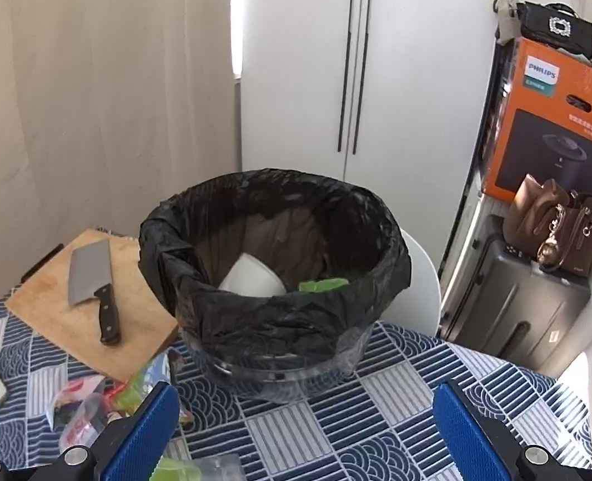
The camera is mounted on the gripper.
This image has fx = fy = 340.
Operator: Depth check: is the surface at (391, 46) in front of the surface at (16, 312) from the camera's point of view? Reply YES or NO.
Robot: NO
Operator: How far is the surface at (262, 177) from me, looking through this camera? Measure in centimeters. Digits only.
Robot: 42.9
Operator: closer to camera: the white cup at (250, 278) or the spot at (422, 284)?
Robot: white cup
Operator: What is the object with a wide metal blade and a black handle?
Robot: A cleaver
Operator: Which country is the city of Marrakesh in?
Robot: Marrakesh is in Morocco.
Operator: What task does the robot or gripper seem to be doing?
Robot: It seems to be clearing rubbish from the table into a bin.
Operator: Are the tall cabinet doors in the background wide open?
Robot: No, they're closed.
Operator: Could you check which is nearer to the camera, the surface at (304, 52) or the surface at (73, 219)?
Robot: surface at (73, 219)
